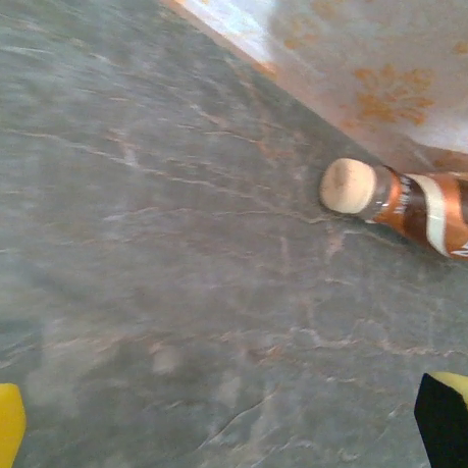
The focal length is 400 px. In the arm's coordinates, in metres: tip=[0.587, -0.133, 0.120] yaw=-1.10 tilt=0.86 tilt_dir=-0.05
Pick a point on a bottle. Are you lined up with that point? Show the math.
Bottle: pixel (466, 216)
Where the gripper would land, going straight down: (110, 376)
Error right in the picture: about 0.196 m
Error up in the picture: about 0.088 m
Picture right, in the arm's axes = (cos(yaw), sin(yaw)) = (cos(-1.10), sin(-1.10)) = (0.454, -0.891)
Picture up, in the arm's axes = (-sin(yaw), cos(yaw)) = (0.891, 0.454)
Move = error right * picture right + error up * picture up = 0.196 * (0.454, -0.891) + 0.088 * (0.891, 0.454) = (0.167, -0.135) m
New position = tip + move = (0.587, -0.133) + (0.167, -0.135) = (0.754, -0.268) m
Distance to move = sqrt(0.167^2 + (-0.135)^2) = 0.215 m
Lined up (within 0.02 m)? 0.215 >= 0.02, so no
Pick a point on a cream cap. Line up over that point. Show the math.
Cream cap: pixel (348, 183)
Where the gripper would land, going straight down: (110, 376)
Error right in the picture: about 0.126 m
Error up in the picture: about 0.106 m
Picture right, in the arm's axes = (cos(yaw), sin(yaw)) = (cos(-1.10), sin(-1.10)) = (0.454, -0.891)
Picture up, in the arm's axes = (-sin(yaw), cos(yaw)) = (0.891, 0.454)
Move = error right * picture right + error up * picture up = 0.126 * (0.454, -0.891) + 0.106 * (0.891, 0.454) = (0.152, -0.064) m
New position = tip + move = (0.587, -0.133) + (0.152, -0.064) = (0.739, -0.197) m
Distance to move = sqrt(0.152^2 + (-0.064)^2) = 0.165 m
Already lined up (within 0.02 m)? 0.165 >= 0.02, so no
